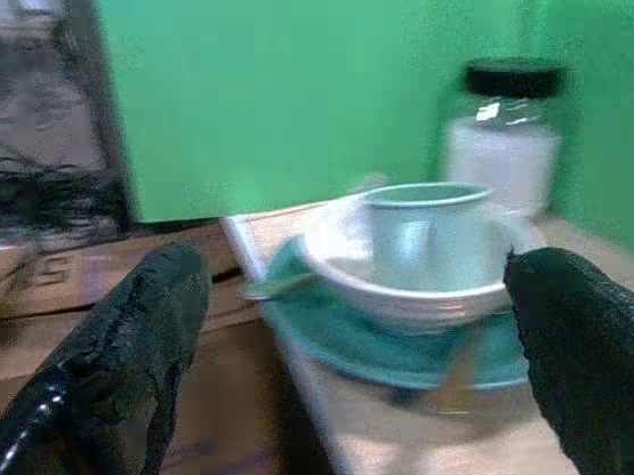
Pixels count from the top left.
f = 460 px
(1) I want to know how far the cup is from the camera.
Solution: ~260 mm
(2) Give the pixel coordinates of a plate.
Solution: (x=385, y=346)
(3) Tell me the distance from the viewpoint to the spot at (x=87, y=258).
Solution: ~825 mm
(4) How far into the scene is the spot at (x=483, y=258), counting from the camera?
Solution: ~287 mm
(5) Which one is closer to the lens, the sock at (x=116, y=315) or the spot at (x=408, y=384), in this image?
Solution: sock not found
